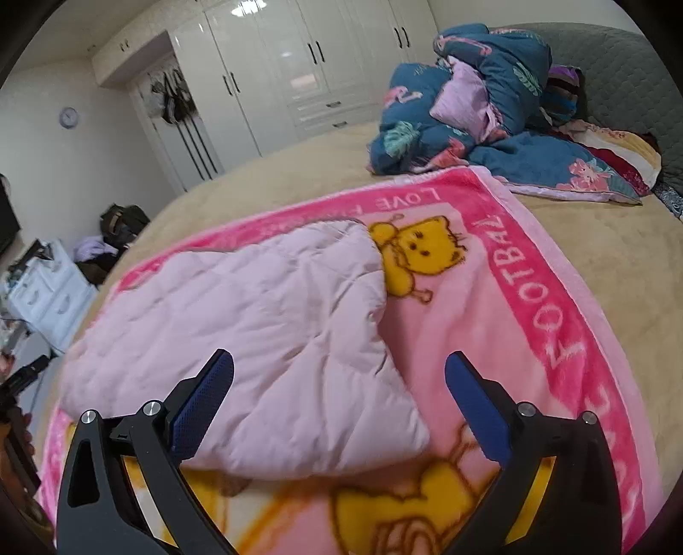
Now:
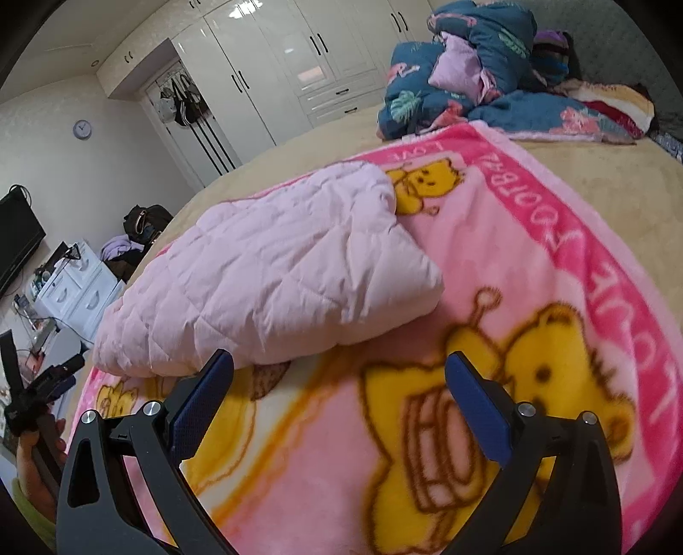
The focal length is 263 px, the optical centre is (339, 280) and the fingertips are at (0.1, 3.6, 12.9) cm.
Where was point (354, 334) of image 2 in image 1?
[327, 473]
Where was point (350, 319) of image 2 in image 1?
[324, 471]
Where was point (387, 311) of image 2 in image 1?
[364, 467]
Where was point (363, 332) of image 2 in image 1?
[337, 472]
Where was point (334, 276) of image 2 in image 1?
[307, 430]
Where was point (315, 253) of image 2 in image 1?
[286, 389]
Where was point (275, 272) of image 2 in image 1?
[241, 401]
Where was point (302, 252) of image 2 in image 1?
[270, 380]
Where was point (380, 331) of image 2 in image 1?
[355, 473]
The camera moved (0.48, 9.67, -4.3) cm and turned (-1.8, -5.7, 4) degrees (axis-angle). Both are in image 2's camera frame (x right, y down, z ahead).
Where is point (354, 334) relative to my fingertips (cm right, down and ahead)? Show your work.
Match in image 1: (327, 473)
Lens distortion: too large to triangulate
Depth ≈ 20.5 cm
Right of the camera = (x - centre x) · depth / focal length = (354 - 339) · 20.5 / 263 = 1.2 cm
Down from the camera = (y - centre y) · depth / focal length = (334 - 280) · 20.5 / 263 = 4.2 cm
Offset = (right, down, depth) - fingertips = (1.2, 4.2, 20.5) - (0.1, 3.6, 12.9) = (1.1, 0.6, 7.6) cm
Between the fingers? no
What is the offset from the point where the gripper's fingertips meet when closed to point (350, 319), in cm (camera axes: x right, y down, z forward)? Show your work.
Match in image 1: (324, 471)
Lens distortion: too large to triangulate
Depth ≈ 19.1 cm
Right of the camera = (x - centre x) · depth / focal length = (350 - 339) · 19.1 / 263 = 0.8 cm
Down from the camera = (y - centre y) · depth / focal length = (319 - 280) · 19.1 / 263 = 2.8 cm
Offset = (right, down, depth) - fingertips = (0.8, 2.8, 19.1) - (0.1, 3.6, 12.9) = (0.7, -0.8, 6.2) cm
Between the fingers? no
